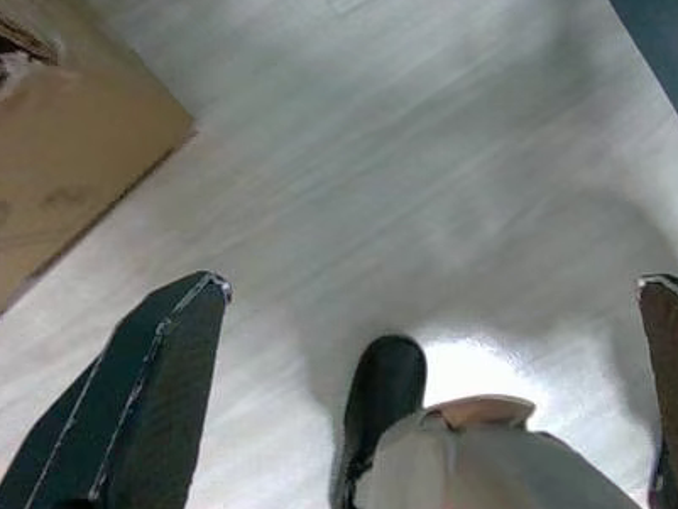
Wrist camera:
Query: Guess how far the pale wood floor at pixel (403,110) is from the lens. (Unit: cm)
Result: About 64.9 cm
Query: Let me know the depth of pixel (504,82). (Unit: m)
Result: About 0.647 m
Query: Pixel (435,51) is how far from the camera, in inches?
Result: About 25.5 in
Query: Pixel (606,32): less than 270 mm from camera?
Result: No
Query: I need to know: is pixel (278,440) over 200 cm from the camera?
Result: No
